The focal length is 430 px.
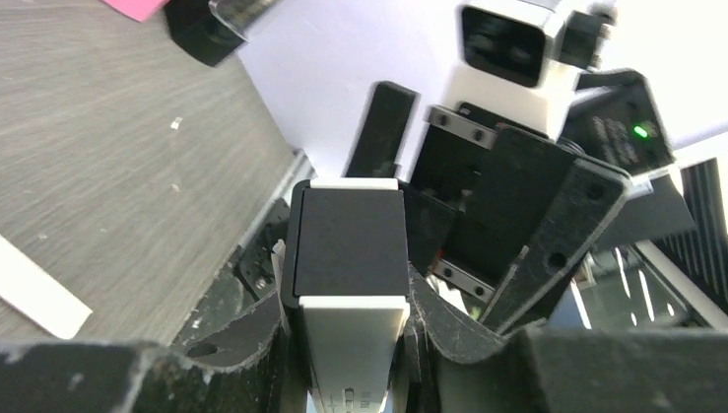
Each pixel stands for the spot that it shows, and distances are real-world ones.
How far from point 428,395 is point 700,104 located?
2.974ft

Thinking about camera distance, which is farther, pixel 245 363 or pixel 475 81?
pixel 475 81

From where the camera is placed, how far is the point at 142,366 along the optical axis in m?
0.04

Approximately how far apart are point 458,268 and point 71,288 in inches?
10.46

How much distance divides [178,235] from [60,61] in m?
0.18

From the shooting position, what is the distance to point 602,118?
241 mm

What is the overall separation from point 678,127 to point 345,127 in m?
0.61

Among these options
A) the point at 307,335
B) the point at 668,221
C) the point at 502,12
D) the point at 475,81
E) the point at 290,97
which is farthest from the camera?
the point at 668,221

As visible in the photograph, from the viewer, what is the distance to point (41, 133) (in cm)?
32.0

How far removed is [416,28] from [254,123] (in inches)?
12.53

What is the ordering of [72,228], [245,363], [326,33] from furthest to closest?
[326,33] > [72,228] > [245,363]

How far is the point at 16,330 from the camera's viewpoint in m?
0.25

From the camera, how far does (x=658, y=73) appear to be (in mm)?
724

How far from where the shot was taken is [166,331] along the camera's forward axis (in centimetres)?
36.0

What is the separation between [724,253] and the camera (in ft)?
12.18

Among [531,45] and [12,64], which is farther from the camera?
[12,64]

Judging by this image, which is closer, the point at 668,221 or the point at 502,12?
the point at 502,12

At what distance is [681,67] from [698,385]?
0.89m

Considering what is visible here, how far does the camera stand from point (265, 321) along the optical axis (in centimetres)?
8.8

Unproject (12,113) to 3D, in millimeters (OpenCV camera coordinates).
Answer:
(-253, -67, 304)

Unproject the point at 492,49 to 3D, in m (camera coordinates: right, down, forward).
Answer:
(0.059, -0.072, 0.197)

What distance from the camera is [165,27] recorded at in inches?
21.37

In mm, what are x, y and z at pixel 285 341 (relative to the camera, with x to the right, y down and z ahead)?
(-17, 29, 90)
